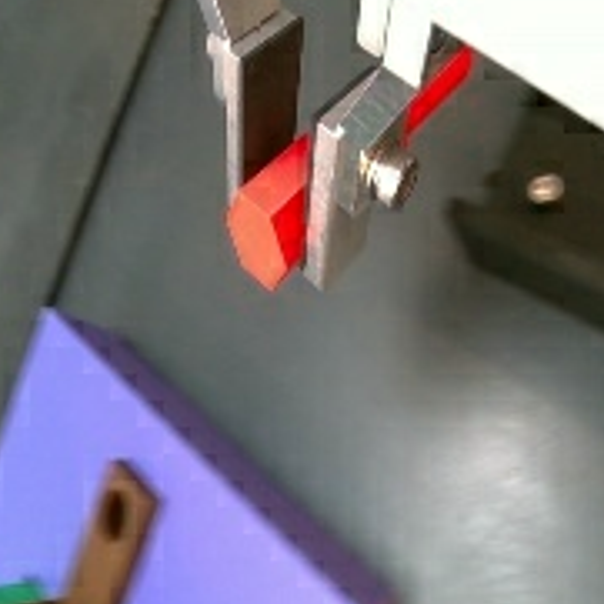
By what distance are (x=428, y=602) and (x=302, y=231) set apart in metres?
0.155

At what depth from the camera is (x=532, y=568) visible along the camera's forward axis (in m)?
0.219

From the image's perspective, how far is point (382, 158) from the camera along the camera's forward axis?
12.0 centimetres

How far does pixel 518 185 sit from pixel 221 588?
0.620ft

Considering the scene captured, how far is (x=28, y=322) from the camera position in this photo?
0.384 meters

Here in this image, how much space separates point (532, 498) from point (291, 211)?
15.1cm

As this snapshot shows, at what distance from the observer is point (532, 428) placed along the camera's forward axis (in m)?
0.230

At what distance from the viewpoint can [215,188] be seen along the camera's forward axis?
1.112ft

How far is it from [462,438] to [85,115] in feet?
1.026

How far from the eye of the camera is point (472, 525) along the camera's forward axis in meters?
0.233

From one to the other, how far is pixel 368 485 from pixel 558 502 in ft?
0.267

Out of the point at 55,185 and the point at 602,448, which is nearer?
the point at 602,448

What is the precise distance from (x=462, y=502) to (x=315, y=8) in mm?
232

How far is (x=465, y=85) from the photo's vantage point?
27.4 cm

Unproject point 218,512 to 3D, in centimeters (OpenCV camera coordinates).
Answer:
(-3.7, 7.0, 22.9)

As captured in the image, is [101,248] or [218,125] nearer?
[218,125]

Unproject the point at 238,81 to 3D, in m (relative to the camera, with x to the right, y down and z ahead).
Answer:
(-0.016, -0.042, 0.134)

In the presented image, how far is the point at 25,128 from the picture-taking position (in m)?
0.370

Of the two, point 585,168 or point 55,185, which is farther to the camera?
point 55,185

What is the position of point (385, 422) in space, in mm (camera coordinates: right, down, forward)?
(40, 44, 259)

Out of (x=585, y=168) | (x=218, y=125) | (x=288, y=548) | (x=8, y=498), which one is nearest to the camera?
(x=288, y=548)

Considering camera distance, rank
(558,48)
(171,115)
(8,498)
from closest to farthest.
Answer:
(558,48), (8,498), (171,115)

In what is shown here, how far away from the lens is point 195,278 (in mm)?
332
